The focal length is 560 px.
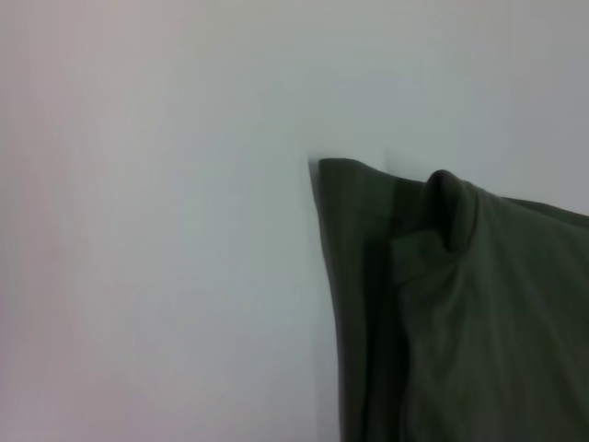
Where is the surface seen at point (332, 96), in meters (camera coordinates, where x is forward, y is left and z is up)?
(0.238, -0.019, 0.055)

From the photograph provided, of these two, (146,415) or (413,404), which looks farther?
(413,404)

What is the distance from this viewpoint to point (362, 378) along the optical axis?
20.2cm

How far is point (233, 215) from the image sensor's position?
0.647 feet

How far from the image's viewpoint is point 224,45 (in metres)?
0.216

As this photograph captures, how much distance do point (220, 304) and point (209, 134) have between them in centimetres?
6.1

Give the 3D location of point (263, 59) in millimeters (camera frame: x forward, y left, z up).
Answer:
(225, 10, 66)

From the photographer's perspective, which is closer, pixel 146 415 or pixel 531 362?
pixel 146 415

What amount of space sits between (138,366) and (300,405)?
2.24 inches

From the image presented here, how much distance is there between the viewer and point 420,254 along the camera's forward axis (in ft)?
0.721

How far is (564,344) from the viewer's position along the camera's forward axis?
0.858ft

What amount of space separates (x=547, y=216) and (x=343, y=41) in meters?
0.135

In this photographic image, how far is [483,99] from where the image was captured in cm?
29.3

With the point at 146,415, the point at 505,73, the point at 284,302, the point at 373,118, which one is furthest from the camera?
the point at 505,73

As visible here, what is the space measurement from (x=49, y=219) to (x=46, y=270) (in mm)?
15

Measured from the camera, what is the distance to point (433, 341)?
0.212 meters

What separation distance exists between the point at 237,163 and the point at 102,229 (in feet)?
0.182

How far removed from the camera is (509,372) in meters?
0.238

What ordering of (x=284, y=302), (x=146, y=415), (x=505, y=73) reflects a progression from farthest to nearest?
(x=505, y=73)
(x=284, y=302)
(x=146, y=415)

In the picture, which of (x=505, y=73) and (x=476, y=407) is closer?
(x=476, y=407)

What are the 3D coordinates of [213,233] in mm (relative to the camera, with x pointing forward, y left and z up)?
(191, 25, -3)

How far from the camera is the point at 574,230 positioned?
0.952ft

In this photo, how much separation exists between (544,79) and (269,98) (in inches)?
7.62
